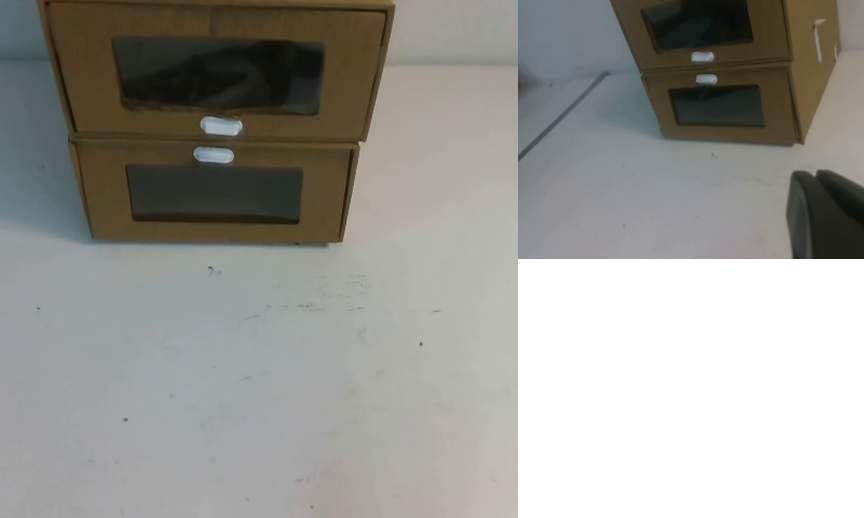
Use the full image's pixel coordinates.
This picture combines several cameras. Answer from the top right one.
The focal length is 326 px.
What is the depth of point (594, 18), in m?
0.962
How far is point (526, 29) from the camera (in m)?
1.108
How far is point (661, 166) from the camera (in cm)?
57.5
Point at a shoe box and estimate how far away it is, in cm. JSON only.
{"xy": [704, 27], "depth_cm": 45.8}
